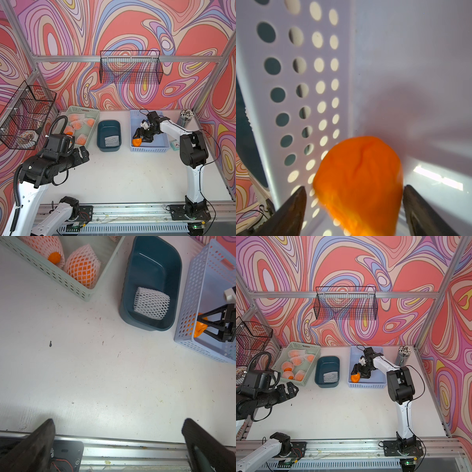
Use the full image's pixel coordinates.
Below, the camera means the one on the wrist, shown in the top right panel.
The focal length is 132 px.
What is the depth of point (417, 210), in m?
0.07
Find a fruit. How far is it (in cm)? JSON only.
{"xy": [357, 184], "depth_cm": 7.7}
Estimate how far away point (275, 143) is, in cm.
8.6
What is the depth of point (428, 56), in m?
0.08
